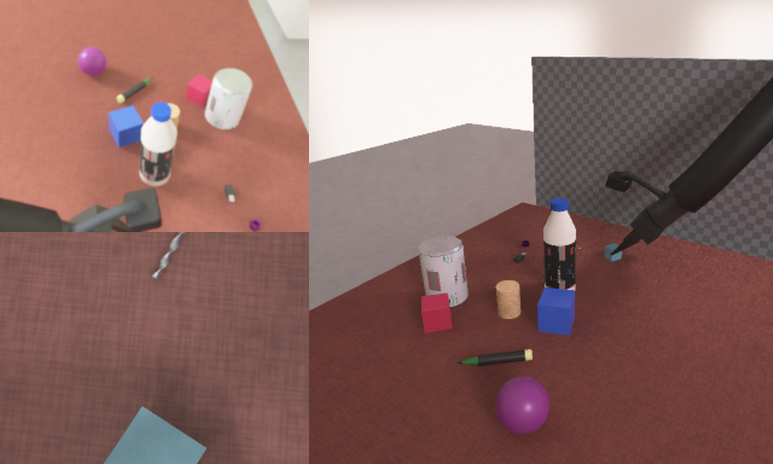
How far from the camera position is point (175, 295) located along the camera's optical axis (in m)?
0.169

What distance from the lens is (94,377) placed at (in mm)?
158

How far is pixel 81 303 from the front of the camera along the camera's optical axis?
167 mm

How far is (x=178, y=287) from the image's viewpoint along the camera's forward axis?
171mm

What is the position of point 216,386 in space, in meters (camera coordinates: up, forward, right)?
(-0.015, 0.158, 0.025)

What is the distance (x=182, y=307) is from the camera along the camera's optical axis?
0.168 metres

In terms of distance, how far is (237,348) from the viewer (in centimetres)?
16.3

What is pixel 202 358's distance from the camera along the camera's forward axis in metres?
0.161

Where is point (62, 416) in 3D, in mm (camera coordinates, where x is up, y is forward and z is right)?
(-27, 152, -37)

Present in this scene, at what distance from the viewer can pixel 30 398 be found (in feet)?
0.506

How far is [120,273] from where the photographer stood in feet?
0.564
